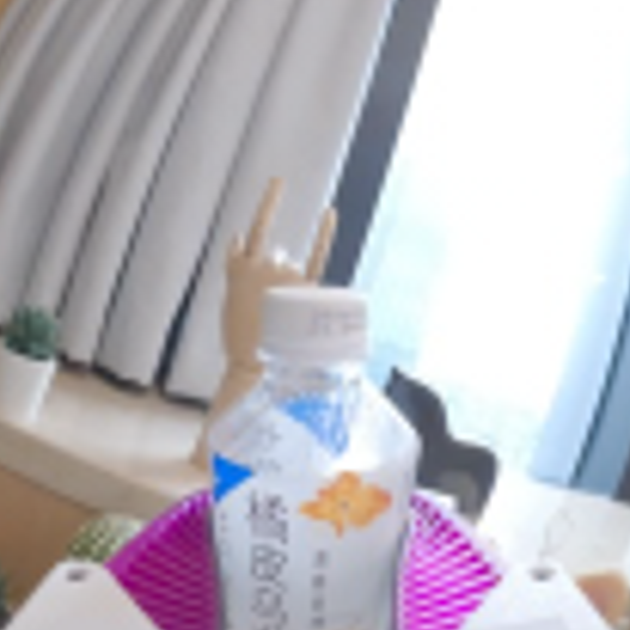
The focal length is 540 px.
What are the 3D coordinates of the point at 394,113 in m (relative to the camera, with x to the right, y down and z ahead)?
(0.147, -0.364, 0.917)

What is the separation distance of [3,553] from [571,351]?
3.720 ft

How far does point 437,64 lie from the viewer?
103.7 cm

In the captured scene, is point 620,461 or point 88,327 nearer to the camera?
point 88,327

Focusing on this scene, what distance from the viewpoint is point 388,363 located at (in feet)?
3.451

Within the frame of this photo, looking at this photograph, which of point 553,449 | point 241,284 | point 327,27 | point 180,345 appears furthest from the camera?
point 553,449

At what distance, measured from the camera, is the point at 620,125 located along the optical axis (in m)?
1.116

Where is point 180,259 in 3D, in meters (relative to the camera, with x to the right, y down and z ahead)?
(-0.177, -0.071, 0.689)

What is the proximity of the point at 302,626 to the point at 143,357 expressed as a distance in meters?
0.606

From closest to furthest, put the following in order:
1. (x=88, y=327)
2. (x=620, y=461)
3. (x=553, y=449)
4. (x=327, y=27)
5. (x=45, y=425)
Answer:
(x=45, y=425), (x=88, y=327), (x=327, y=27), (x=620, y=461), (x=553, y=449)

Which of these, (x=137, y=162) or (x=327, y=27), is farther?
(x=327, y=27)

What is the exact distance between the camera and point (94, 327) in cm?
65.6

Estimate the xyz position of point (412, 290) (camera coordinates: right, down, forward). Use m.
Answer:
(0.194, -0.047, 1.050)

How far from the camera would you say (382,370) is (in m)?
1.050

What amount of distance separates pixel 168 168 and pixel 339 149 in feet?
0.849

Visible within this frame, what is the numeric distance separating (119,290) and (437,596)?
2.190 feet

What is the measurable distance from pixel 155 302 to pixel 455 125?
28.75 inches

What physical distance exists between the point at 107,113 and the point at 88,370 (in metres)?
0.364

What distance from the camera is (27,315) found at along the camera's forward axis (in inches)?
16.21

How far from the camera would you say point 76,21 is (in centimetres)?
65.4

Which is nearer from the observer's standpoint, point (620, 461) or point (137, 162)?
point (137, 162)

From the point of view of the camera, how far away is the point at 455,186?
105.2cm

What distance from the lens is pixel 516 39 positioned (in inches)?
41.80
